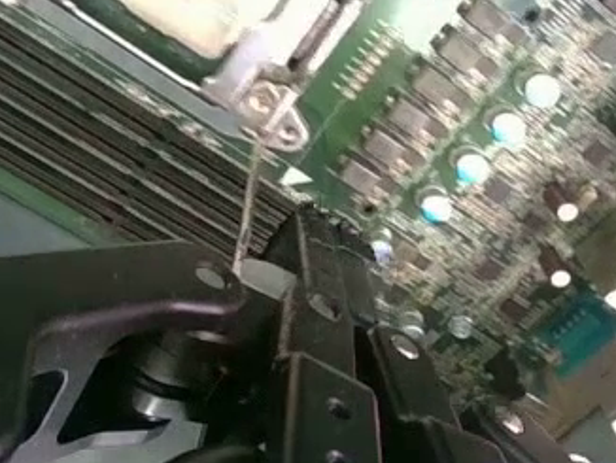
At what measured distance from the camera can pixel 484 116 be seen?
8.18 inches

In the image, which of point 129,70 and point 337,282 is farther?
point 129,70

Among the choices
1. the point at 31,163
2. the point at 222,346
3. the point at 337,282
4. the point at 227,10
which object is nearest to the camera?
the point at 222,346

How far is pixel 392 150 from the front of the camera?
0.675ft

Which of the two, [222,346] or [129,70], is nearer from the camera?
[222,346]

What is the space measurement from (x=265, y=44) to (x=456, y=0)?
49mm

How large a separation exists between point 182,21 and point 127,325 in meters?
0.11

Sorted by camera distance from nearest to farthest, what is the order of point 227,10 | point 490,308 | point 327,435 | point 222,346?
point 327,435 < point 222,346 < point 227,10 < point 490,308

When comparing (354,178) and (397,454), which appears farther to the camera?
(354,178)

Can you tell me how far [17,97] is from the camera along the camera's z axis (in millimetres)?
200

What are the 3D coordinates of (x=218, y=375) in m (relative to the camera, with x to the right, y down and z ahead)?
(-0.013, 0.021, 0.110)

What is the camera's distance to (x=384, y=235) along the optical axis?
0.23m

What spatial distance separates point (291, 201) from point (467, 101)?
5.5 centimetres

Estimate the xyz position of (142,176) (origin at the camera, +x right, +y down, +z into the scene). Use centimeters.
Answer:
(-4.7, -1.5, 21.3)

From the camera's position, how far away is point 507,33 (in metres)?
0.20

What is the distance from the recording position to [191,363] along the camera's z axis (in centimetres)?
10.6

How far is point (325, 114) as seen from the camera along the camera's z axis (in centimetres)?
20.7

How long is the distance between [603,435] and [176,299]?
159 mm

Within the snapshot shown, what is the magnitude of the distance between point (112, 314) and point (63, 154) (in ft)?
0.42

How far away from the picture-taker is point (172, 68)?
0.646 ft

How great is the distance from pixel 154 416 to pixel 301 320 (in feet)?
0.09

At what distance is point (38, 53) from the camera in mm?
195

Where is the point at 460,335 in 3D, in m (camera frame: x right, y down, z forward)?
(0.048, 0.033, 0.240)
